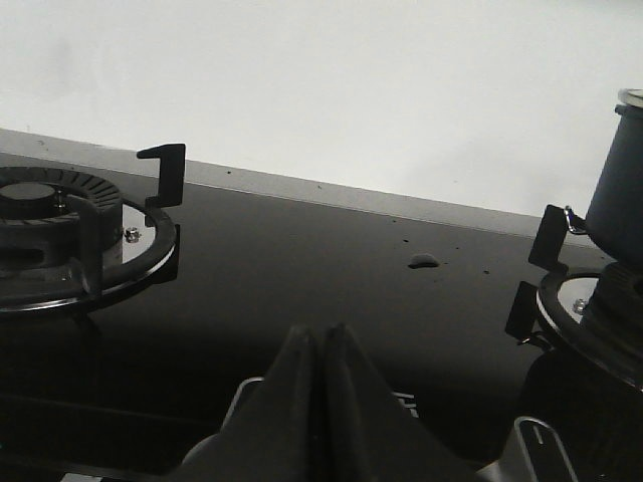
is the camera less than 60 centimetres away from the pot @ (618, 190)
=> yep
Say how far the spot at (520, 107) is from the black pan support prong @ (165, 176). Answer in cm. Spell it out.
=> thirty-eight centimetres
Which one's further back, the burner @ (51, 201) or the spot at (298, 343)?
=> the burner @ (51, 201)
